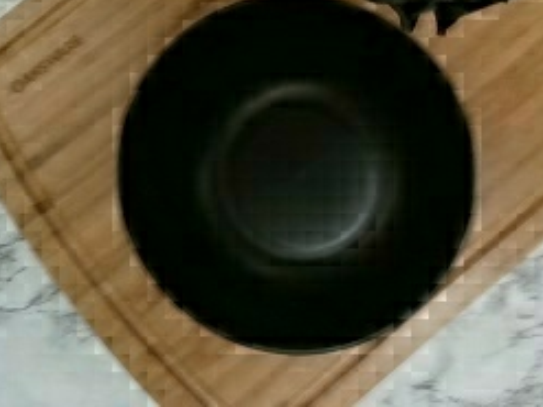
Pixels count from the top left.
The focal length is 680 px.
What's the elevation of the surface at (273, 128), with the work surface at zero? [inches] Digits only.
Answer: 1.0
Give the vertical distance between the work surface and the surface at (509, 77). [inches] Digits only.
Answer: 0.6
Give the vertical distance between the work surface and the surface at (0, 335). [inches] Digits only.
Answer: 0.0
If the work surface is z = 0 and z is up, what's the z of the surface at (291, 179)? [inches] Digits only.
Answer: 0.9
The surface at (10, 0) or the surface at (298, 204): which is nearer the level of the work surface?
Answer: surface at (10, 0)
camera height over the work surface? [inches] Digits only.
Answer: 15.6
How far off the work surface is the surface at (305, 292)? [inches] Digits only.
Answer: 1.5
